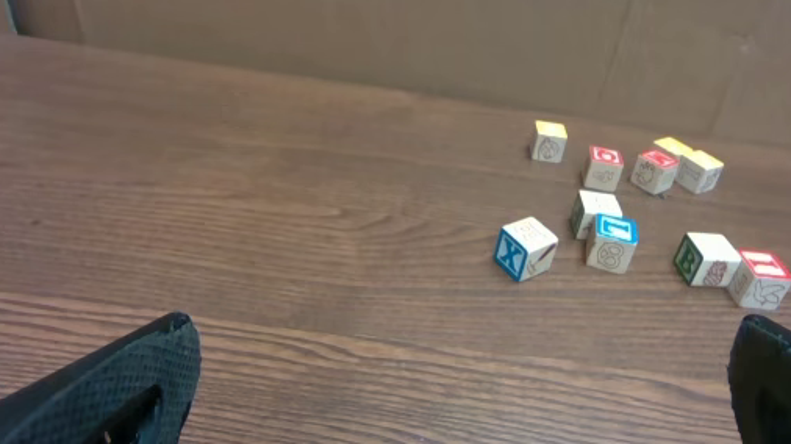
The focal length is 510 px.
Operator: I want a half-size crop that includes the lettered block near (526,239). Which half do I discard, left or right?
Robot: left
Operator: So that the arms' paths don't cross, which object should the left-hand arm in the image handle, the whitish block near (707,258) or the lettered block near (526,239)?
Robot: the lettered block
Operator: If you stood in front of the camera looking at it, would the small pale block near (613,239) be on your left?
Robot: yes
